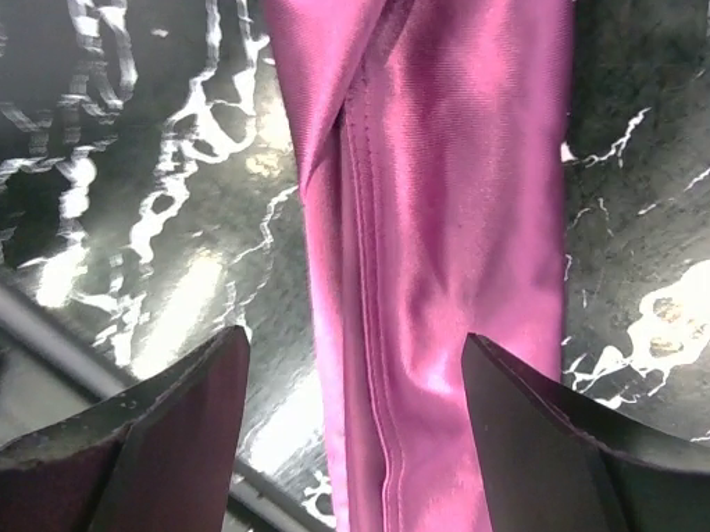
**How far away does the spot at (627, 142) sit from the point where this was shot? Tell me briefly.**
Looks like 14.7 centimeters.

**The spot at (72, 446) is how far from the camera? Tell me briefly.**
7.2 centimeters.

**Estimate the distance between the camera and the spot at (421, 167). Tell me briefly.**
16.6 centimeters.

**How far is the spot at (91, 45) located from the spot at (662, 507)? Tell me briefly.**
Roughly 20.7 centimeters.

